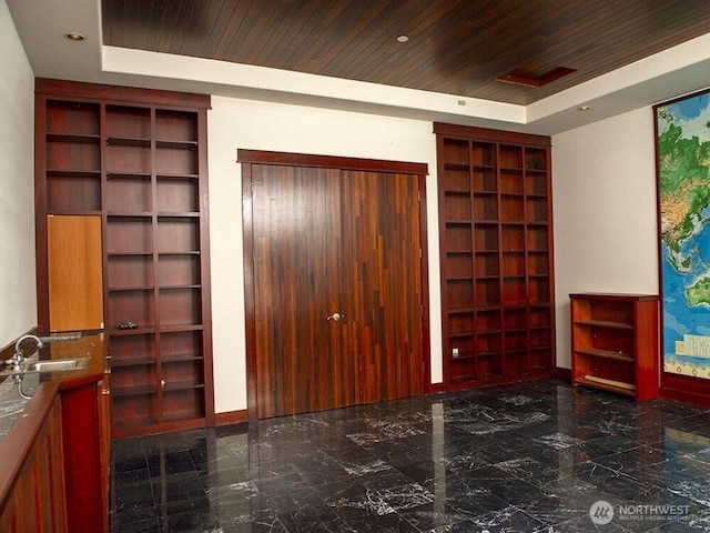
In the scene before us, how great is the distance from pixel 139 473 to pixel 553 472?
111 inches

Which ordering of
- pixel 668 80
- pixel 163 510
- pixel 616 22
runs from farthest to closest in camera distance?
1. pixel 668 80
2. pixel 616 22
3. pixel 163 510

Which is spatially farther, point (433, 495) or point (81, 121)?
point (81, 121)

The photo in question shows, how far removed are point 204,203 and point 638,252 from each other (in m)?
4.42

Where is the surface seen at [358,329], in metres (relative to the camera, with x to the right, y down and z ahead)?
(0.04, 0.64, 5.14)

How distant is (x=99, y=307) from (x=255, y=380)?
1.50 m

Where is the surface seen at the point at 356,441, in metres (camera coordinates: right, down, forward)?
(0.01, 1.41, 4.05)

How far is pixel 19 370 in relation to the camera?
2398mm

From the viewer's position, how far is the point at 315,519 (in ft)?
9.17

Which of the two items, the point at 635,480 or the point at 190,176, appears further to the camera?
the point at 190,176

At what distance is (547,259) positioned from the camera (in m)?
6.36

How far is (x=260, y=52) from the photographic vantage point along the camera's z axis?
4090 millimetres

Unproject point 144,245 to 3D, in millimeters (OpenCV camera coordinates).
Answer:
(-1882, -184, 4508)

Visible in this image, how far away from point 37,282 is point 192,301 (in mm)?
1239

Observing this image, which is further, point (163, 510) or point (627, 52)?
point (627, 52)

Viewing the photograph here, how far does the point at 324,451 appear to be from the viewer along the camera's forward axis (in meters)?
3.85

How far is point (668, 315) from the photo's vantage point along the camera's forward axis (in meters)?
4.99

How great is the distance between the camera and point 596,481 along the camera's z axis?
318cm

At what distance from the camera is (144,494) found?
3156 mm

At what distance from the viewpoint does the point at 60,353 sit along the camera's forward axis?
9.70ft

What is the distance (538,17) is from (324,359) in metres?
3.45

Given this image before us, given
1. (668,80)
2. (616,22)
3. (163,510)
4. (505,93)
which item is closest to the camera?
(163,510)

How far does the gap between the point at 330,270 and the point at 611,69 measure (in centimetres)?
326
